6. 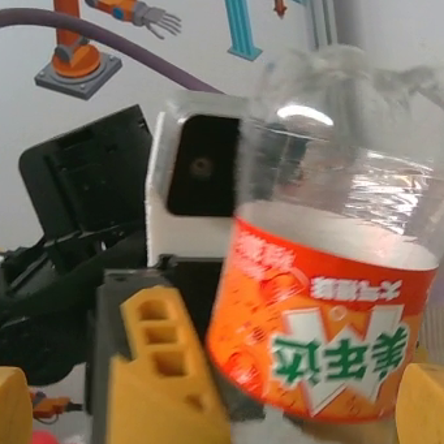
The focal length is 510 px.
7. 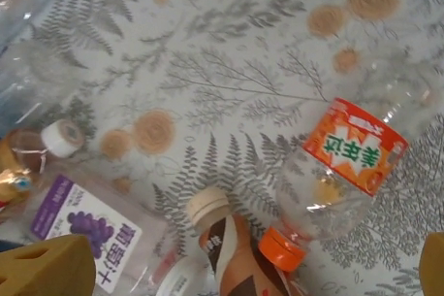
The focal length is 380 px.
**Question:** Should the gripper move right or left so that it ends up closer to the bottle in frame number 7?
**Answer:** right

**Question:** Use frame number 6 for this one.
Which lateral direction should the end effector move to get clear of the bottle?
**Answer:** left

